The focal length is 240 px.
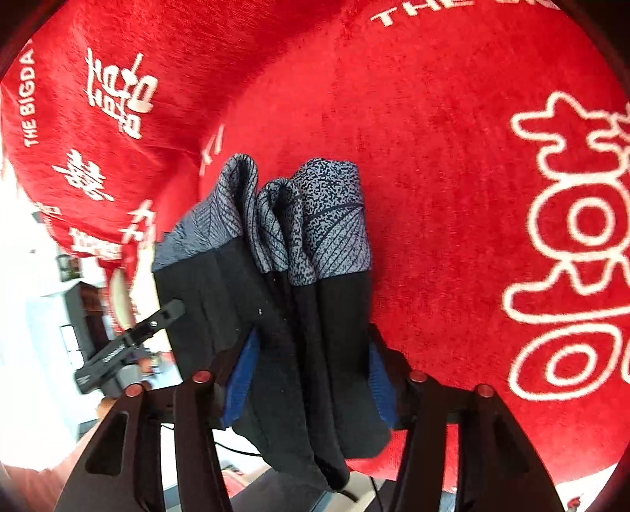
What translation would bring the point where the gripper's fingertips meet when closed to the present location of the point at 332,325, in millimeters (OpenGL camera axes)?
(9, 11, 27)

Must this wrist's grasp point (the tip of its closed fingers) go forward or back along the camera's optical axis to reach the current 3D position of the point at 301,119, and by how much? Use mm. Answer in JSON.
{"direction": "forward", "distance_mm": 65}

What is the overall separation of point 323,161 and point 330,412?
0.404 ft

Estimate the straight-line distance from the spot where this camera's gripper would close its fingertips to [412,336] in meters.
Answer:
0.06

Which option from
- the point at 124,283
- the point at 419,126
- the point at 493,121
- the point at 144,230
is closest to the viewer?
the point at 493,121

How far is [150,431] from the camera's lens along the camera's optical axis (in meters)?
0.05

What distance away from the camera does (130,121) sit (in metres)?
0.24

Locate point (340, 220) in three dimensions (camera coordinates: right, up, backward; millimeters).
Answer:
(14, 21, -107)

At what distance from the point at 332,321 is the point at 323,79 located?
0.20 meters

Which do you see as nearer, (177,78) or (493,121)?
(493,121)

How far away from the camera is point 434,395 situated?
0.201ft

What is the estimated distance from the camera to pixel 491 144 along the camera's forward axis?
0.09 m

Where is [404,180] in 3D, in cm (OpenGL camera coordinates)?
(5.8, 5.2, -13.2)

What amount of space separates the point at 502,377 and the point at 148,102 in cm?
45.5

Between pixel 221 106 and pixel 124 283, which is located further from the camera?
pixel 124 283

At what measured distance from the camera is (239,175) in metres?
0.10

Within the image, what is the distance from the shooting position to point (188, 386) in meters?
0.07

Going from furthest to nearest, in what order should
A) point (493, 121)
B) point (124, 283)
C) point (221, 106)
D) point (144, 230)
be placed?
point (124, 283), point (144, 230), point (221, 106), point (493, 121)

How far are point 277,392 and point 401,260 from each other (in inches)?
3.95

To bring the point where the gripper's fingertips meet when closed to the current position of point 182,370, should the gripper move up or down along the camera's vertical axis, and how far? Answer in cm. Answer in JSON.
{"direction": "down", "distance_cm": 9.4}

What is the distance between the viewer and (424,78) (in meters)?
0.11

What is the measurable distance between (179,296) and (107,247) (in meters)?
1.22

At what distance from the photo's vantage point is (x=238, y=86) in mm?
250

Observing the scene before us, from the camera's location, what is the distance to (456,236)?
0.11m

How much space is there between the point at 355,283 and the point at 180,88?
0.32m

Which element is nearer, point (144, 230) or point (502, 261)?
point (502, 261)

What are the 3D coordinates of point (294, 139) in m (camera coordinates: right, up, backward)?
(-0.014, 0.117, -0.201)
